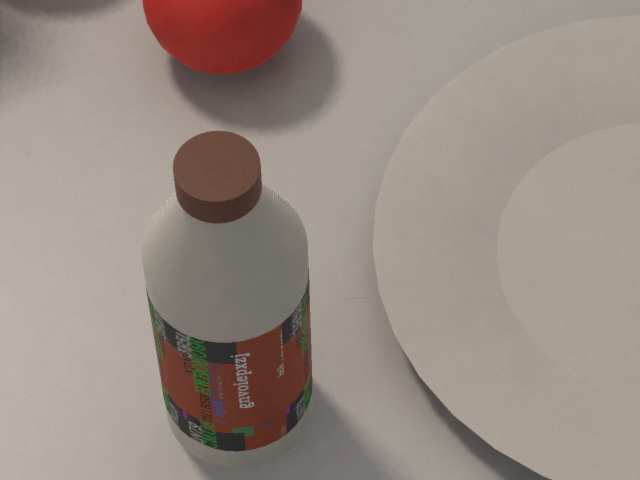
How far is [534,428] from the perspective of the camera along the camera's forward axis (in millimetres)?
771

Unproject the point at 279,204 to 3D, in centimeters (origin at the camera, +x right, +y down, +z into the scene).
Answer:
(-1.4, -1.3, 68.9)

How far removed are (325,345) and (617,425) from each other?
126 mm

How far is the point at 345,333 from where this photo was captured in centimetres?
81.2

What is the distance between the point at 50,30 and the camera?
907mm

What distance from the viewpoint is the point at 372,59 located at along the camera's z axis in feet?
2.936

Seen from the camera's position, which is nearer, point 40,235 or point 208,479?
point 208,479

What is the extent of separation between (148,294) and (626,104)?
27.2cm

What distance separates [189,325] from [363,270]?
155mm

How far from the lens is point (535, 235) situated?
0.834m

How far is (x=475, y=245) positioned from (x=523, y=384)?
0.072 m

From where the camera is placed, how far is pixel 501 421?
0.772 meters

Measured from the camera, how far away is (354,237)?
33.04 inches

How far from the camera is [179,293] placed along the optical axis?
0.681m

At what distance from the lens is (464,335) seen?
0.798 m

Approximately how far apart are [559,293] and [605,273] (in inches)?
0.89

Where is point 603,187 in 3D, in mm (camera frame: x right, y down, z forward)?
(125, -23, 848)

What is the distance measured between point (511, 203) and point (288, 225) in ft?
0.599

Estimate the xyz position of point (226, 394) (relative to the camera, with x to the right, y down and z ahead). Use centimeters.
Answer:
(-3.5, 5.8, 72.7)

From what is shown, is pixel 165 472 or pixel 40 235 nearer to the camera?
pixel 165 472
